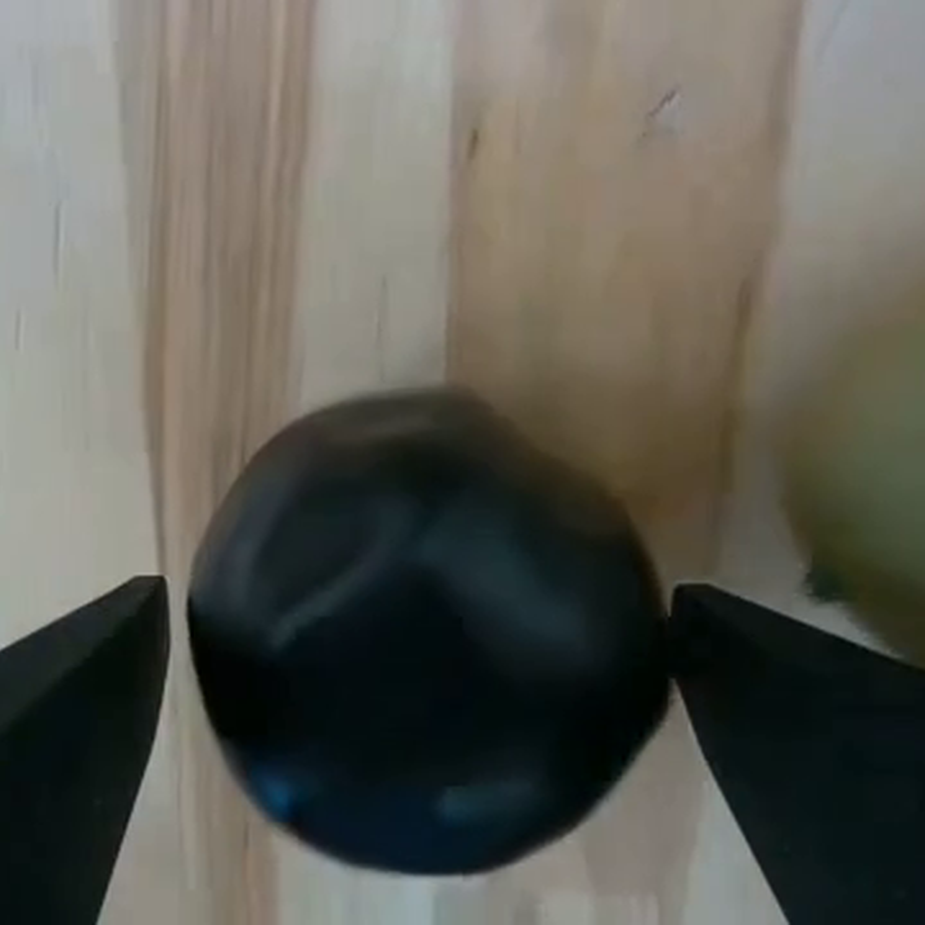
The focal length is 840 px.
Q1. In this image, how far are the gripper's fingertips from the dark ball at [427, 625]? A rough figure will do.
A1. around 3 cm

